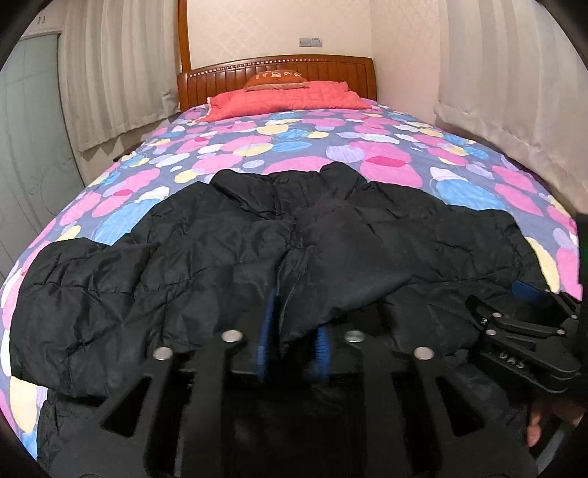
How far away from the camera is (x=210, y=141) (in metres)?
0.651

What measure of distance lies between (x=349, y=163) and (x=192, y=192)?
0.953 ft

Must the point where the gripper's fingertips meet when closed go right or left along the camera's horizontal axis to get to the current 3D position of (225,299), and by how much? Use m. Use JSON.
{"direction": "left", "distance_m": 0.049}

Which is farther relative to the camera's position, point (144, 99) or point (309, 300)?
point (144, 99)

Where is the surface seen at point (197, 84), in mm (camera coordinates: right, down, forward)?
(-713, -1119, 1253)

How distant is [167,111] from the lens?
1326 mm

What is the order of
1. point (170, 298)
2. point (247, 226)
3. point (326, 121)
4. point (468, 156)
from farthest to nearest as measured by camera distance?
1. point (326, 121)
2. point (468, 156)
3. point (247, 226)
4. point (170, 298)

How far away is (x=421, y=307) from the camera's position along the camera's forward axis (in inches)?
5.29

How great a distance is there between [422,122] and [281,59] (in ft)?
3.548

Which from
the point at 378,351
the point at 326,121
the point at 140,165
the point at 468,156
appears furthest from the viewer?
the point at 326,121

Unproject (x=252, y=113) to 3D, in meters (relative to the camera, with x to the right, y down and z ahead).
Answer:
(-0.224, -0.653, 1.047)

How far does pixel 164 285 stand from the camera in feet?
0.553

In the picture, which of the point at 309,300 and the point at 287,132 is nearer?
the point at 309,300

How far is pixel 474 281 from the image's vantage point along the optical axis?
15.5 cm

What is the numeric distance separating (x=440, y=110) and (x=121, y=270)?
3.688ft

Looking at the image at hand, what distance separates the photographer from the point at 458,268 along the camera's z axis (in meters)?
0.170

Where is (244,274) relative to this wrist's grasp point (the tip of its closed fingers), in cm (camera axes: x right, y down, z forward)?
(-3.8, -0.7, 3.5)

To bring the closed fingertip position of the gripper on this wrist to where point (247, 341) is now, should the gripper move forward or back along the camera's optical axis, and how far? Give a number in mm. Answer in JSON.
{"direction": "back", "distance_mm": 55}

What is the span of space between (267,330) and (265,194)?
0.202 meters

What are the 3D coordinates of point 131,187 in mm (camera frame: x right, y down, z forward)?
(-393, -120, 428)

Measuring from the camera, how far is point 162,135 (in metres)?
0.931

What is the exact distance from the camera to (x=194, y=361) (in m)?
0.064

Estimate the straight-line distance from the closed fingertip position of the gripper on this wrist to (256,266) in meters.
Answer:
0.049

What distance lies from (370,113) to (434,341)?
3.671ft

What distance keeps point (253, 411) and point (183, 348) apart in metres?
0.064

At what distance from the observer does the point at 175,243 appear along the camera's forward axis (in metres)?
0.206

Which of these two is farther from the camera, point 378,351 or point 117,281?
point 117,281
